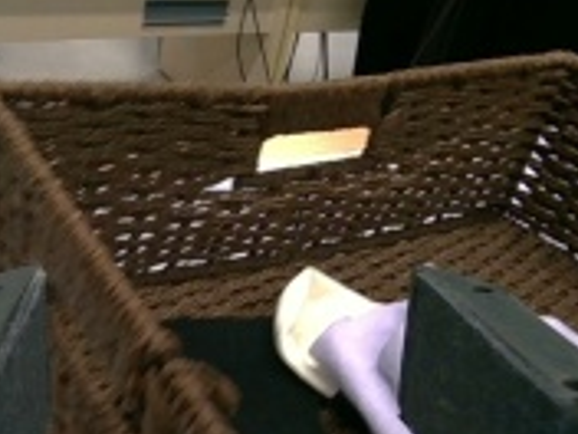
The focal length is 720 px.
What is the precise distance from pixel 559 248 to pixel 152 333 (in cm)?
39.7

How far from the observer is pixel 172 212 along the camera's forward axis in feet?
1.21

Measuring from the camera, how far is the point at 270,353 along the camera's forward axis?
343mm

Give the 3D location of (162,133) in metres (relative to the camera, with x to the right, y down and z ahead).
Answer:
(-0.062, -0.041, 0.347)

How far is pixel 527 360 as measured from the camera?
83 millimetres

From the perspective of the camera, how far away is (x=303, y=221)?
431 millimetres

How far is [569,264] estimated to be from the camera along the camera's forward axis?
50.3 centimetres

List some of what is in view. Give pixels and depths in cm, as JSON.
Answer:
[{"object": "lavender cloth", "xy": [376, 363], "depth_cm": 31.9}, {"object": "basket", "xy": [146, 261], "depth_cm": 37.5}]

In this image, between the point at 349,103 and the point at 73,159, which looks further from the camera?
the point at 349,103

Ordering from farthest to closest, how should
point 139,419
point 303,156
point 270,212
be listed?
1. point 303,156
2. point 270,212
3. point 139,419

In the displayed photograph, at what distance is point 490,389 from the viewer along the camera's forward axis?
87 millimetres

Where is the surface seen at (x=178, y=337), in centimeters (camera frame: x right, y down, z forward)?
(-5.3, 5.8, 33.7)

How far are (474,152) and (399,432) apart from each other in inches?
9.59

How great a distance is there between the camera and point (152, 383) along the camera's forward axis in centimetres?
17.5

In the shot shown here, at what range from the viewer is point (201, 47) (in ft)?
6.70

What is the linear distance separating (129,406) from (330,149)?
0.30 m

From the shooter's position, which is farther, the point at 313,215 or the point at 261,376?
the point at 313,215

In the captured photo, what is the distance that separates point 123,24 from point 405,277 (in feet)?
4.22
